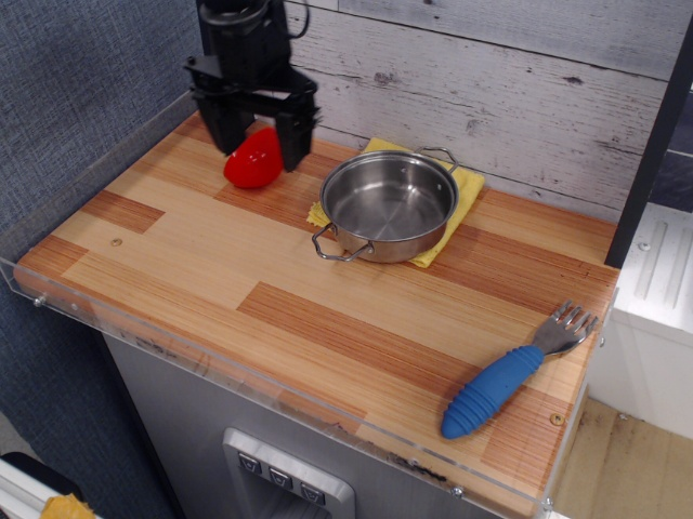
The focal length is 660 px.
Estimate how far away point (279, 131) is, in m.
0.433
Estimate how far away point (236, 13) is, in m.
0.390
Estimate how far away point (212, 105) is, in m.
0.452
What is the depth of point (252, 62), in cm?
41.0
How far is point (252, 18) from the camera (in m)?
0.389
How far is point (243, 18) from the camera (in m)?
0.387
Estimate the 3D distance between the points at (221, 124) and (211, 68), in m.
0.042
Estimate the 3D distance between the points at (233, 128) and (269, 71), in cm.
6.7
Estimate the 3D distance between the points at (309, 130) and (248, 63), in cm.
6.6
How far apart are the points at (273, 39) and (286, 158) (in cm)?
7.7
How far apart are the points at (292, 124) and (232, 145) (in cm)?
7.8
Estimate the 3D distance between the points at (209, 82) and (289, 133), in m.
0.070
